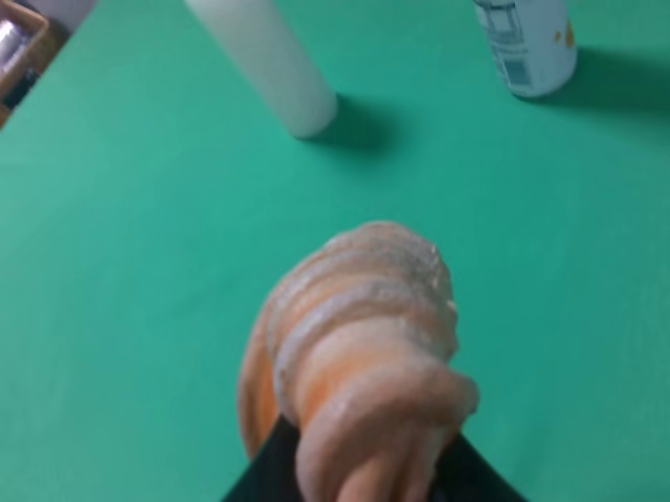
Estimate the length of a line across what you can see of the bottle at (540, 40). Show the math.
Physical size ≈ 5.1 cm
Endpoints: (493, 51), (572, 33)
Size in pixels = √((572 - 493)² + (51 - 33)²) = 81 px
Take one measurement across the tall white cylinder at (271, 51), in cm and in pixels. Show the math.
Physical size ≈ 4.8 cm
Endpoints: (243, 74), (294, 33)
Size in pixels = √((294 - 243)² + (74 - 33)²) = 65 px
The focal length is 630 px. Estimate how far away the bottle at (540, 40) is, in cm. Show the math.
Distance = focal length × physical size / size in pixels = 630 × 5.1 / 81 = 39.7 cm
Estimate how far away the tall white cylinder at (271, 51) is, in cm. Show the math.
Distance = focal length × physical size / size in pixels = 630 × 4.8 / 65 = 46.5 cm
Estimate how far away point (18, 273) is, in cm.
61.7
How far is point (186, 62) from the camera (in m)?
0.688
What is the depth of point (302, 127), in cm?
51.8
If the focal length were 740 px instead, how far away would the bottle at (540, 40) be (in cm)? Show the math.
Distance = focal length × physical size / size in pixels = 740 × 5.1 / 81 = 46.6 cm
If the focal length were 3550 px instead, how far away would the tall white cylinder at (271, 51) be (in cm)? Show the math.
Distance = focal length × physical size / size in pixels = 3550 × 4.8 / 65 = 262.2 cm
